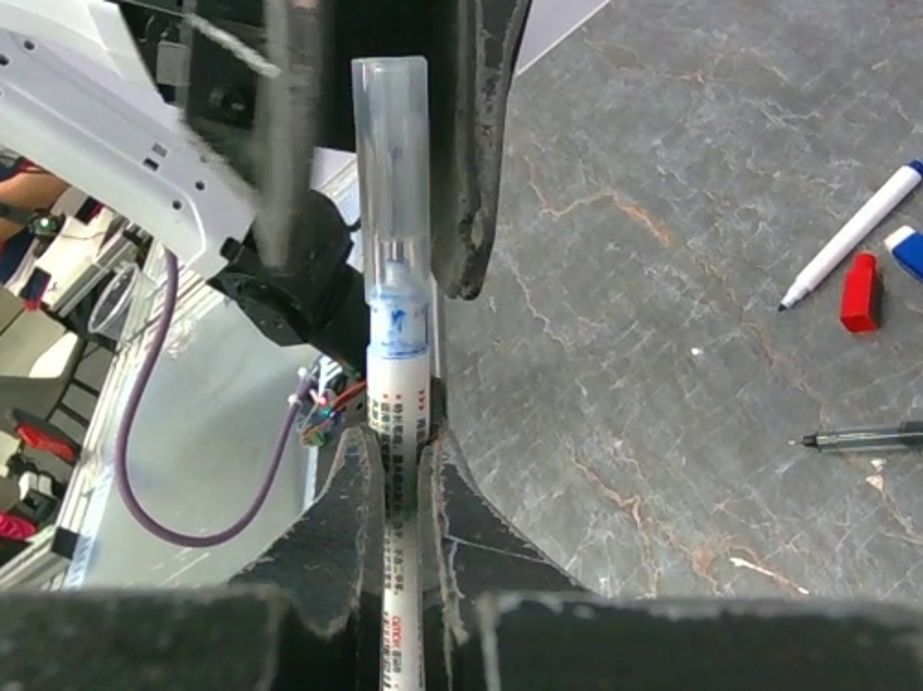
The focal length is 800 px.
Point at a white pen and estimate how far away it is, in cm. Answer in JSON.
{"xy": [894, 190], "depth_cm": 34.6}
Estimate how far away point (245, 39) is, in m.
0.167
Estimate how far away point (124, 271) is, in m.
1.359
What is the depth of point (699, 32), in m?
0.524
